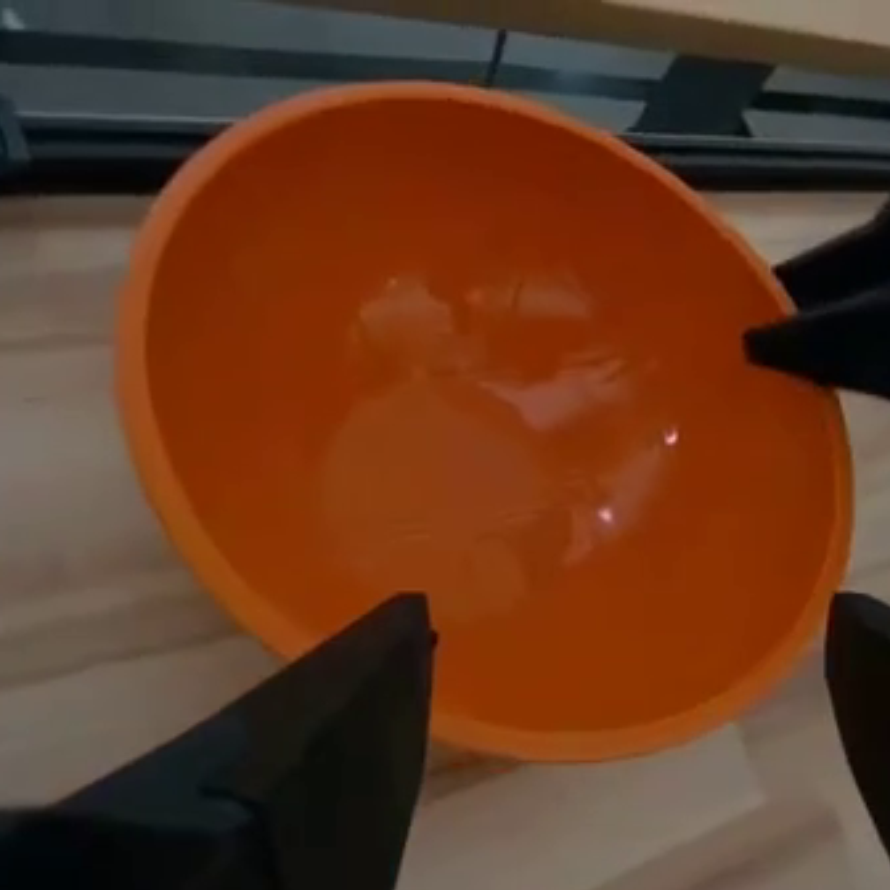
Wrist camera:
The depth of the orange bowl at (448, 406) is 32.0 centimeters.
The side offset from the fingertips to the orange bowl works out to 5.4 centimeters left.
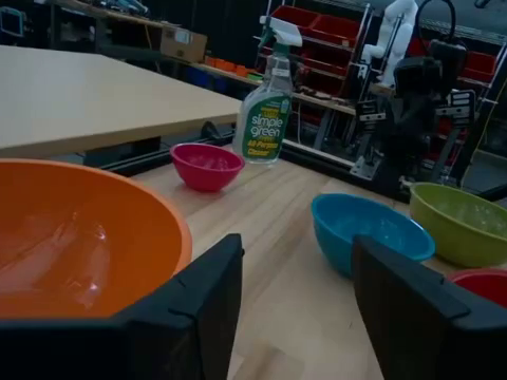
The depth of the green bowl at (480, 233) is 46.2 centimeters.
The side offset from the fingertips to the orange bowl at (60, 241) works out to 18.9 centimeters left.
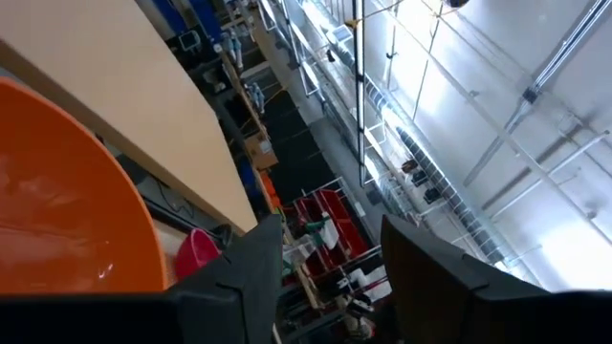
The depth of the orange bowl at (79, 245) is 26.0 centimeters.
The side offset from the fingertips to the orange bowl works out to 20.4 centimeters left.
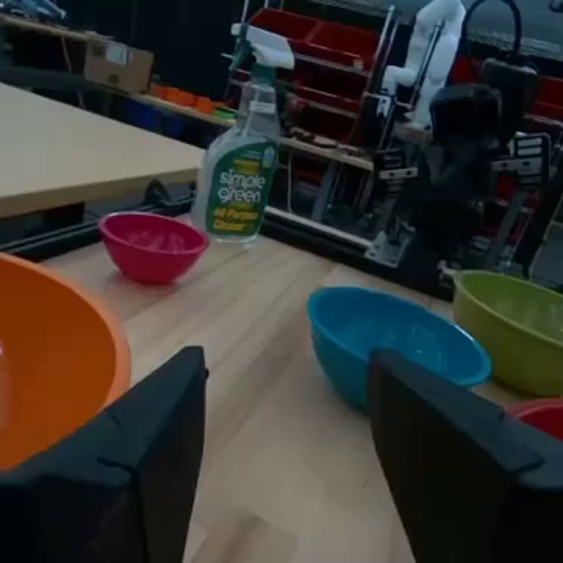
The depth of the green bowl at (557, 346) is 46.2 centimeters.
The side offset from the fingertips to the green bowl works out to 27.1 centimeters right.
